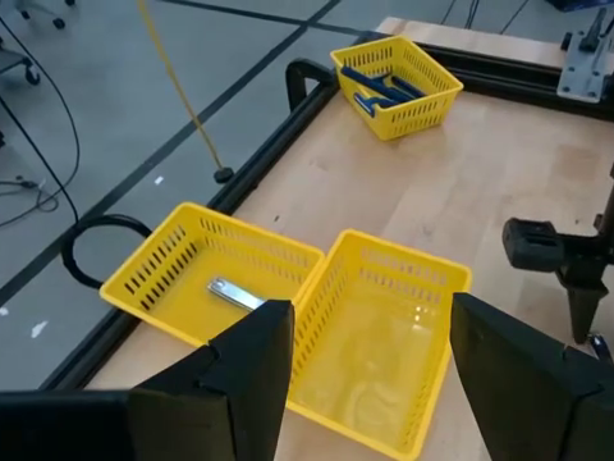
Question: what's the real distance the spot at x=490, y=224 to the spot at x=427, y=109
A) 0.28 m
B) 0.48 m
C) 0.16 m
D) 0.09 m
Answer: C

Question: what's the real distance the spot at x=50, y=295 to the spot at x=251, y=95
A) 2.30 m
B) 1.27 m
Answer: B

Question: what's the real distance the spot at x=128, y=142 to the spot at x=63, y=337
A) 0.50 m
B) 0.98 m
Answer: B

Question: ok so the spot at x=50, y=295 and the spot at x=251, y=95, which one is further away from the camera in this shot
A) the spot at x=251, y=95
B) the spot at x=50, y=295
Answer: A

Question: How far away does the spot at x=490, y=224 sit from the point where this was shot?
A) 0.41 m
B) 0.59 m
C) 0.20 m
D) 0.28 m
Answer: A

